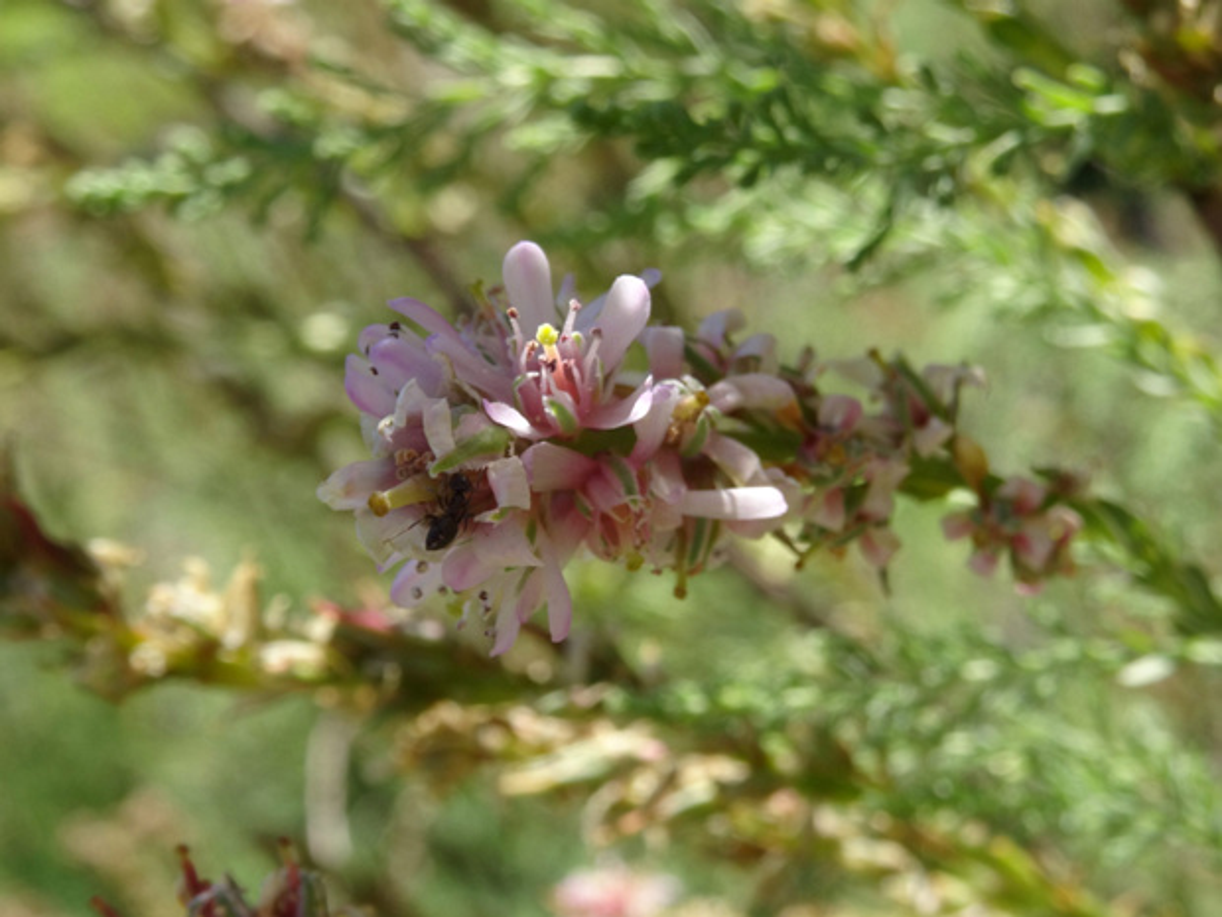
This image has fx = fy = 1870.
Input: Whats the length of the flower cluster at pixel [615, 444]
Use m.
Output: About 0.030 m.
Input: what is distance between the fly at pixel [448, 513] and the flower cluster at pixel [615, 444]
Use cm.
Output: About 0.9 cm apart.
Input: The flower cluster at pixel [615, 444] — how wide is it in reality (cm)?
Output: Roughly 1.6 cm.
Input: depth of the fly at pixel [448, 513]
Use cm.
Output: Roughly 8.6 cm from the viewpoint.
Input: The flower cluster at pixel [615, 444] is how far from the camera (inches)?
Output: 3.5 in from the camera.
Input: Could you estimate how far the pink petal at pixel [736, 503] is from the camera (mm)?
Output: It's 86 mm away.
